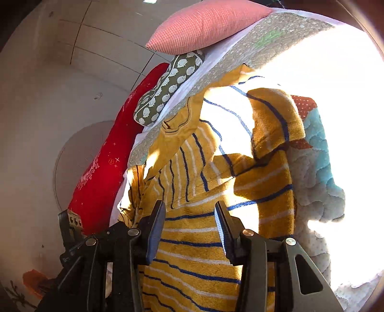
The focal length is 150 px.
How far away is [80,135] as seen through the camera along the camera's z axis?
54.86 inches

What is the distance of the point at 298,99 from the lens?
0.408ft

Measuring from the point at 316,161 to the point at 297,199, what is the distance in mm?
39

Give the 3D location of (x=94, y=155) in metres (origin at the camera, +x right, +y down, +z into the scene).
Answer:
(-1.108, -0.111, 1.452)

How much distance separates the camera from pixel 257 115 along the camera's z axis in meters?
0.138

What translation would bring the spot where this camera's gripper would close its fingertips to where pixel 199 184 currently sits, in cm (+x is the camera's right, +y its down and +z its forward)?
(1.2, -0.8, 7.9)

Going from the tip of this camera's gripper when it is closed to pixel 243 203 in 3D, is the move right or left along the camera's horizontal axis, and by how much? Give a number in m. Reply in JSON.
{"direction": "right", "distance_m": 0.055}

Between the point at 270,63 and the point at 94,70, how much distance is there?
8.412 ft

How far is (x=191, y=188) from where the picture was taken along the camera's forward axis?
22.1 cm

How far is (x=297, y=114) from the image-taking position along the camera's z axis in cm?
10.1

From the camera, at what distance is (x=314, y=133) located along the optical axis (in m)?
0.103

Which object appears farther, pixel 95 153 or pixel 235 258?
pixel 95 153

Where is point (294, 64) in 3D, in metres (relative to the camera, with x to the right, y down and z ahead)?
(0.148, -0.141, 0.131)

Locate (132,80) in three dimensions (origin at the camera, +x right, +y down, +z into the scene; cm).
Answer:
(-88.9, -132.6, 191.8)

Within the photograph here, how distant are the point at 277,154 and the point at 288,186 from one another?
3.5cm

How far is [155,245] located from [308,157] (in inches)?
5.78

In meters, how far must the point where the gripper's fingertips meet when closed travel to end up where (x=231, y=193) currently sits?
0.057

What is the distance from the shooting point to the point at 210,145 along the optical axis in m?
0.210

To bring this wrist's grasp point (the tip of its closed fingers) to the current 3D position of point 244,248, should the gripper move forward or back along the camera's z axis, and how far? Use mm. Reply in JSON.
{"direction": "back", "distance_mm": 63}

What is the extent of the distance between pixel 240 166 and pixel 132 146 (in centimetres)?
72.9

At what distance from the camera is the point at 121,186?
0.776 meters

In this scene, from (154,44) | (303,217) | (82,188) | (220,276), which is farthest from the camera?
(82,188)

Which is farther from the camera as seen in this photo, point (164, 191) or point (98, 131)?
point (98, 131)

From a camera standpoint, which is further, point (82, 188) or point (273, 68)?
point (82, 188)

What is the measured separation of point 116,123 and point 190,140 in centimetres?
71.0

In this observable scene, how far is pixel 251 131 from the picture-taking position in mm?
146

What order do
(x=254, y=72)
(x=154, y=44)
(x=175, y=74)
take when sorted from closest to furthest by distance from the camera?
(x=254, y=72)
(x=154, y=44)
(x=175, y=74)
